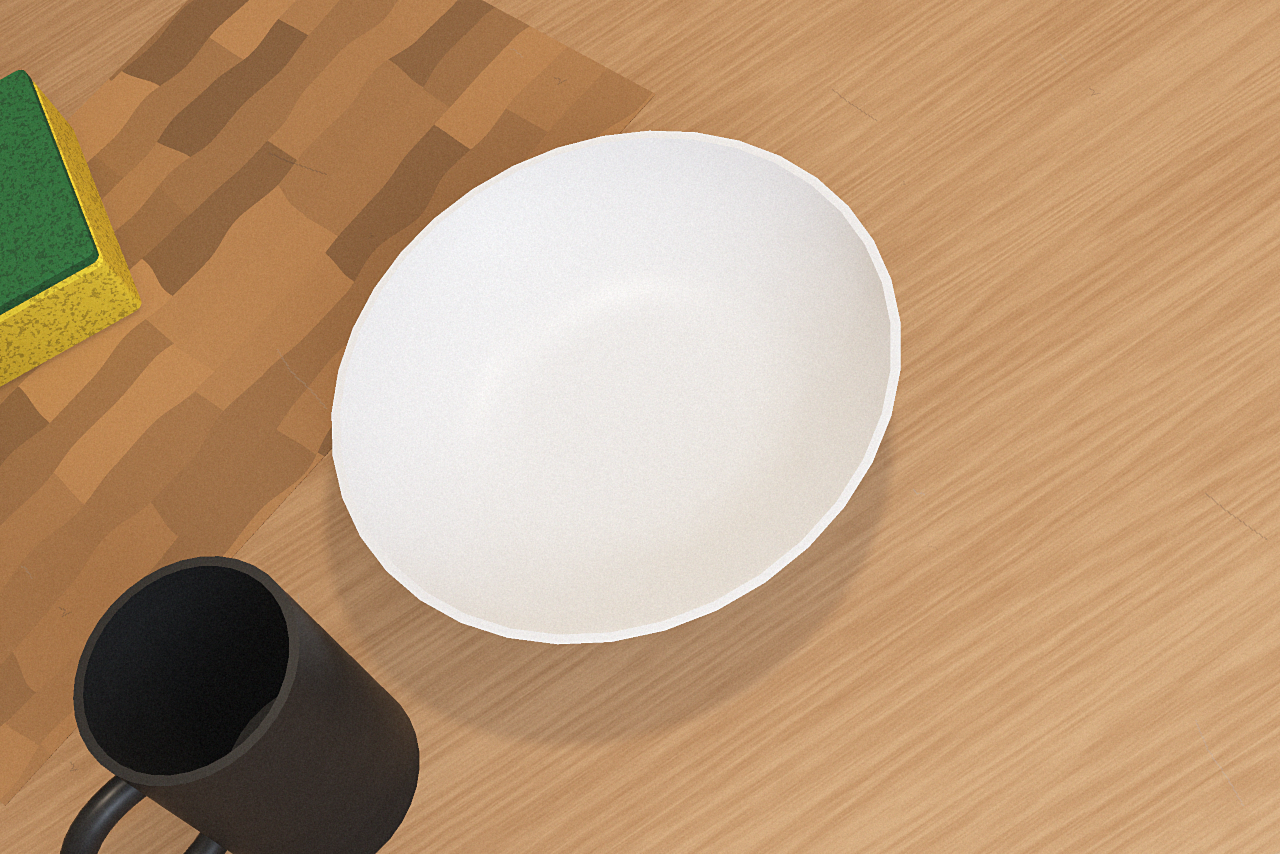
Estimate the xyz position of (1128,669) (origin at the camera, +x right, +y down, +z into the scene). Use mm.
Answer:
(141, 70, 556)

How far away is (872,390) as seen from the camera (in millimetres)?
590

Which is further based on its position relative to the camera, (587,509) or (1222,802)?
(587,509)

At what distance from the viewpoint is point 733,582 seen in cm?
57.3

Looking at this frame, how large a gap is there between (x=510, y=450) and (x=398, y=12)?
0.214 m

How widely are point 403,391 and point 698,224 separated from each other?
0.114 meters

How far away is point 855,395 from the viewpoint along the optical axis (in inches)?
23.58

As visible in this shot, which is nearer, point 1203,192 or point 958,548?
point 958,548

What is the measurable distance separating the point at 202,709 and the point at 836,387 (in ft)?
0.726

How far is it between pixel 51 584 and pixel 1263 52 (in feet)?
1.481

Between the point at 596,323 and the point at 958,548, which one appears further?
the point at 596,323

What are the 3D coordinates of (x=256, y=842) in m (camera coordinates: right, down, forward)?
(-0.111, 0.120, 0.556)

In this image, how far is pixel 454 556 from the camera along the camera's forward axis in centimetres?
61.1

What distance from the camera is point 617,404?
25.22 inches

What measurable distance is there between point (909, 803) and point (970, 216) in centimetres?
20.3

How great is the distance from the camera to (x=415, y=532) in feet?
2.013

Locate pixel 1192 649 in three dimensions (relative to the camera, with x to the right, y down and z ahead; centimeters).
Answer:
(15.9, 6.4, 55.4)

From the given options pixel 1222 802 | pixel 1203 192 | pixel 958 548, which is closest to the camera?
pixel 1222 802

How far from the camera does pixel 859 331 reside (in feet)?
1.989

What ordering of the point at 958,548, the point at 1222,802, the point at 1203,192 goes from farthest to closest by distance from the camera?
1. the point at 1203,192
2. the point at 958,548
3. the point at 1222,802

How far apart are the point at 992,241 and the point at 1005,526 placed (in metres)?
0.105

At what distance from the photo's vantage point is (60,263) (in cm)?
68.8

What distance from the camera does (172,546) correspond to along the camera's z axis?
664 mm
